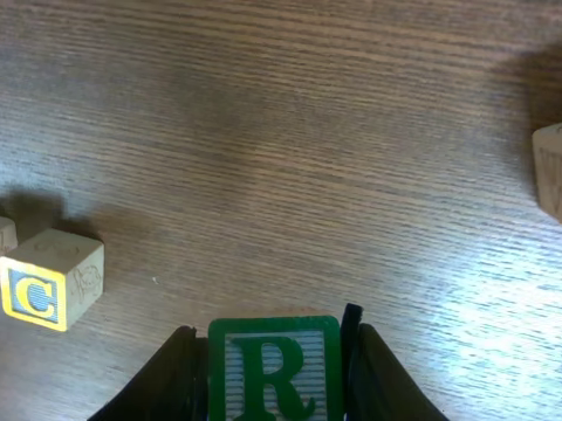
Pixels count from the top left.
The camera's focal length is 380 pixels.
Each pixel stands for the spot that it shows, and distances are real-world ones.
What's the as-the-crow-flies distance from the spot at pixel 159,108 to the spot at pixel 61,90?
Straight line: 1.7 inches.
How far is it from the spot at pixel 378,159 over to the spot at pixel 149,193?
Looks like 3.7 inches.
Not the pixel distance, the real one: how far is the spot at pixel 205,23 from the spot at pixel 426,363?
About 6.6 inches apart.
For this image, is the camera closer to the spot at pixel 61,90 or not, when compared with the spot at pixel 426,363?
yes
